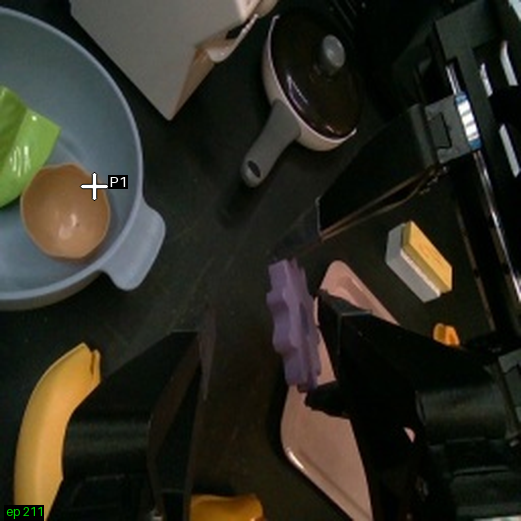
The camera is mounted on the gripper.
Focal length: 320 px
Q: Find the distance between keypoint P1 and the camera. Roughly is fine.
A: Approx. 186 mm.
